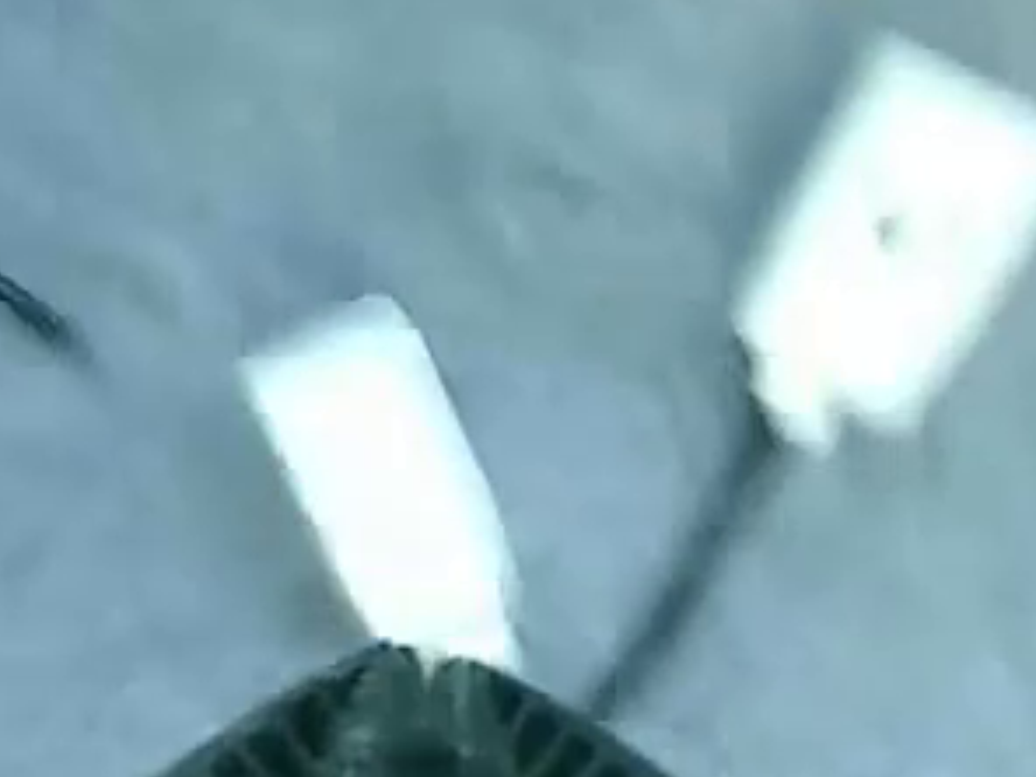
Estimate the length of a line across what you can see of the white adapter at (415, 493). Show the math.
Actual size ≈ 2.8 cm
Endpoints: (316, 539), (479, 465)
Apparent size = √((479 − 316)² + (539 − 465)²) = 179 px
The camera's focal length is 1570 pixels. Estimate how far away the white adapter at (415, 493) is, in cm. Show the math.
Depth = focal length × actual size ÷ apparent size = 1570 × 2.8 ÷ 179 = 24.6 cm
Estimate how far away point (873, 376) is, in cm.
23.4
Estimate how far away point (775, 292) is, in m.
0.23
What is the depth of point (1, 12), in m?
0.25
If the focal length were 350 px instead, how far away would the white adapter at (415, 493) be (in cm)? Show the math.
Depth = focal length × actual size ÷ apparent size = 350 × 2.8 ÷ 179 = 5.5 cm
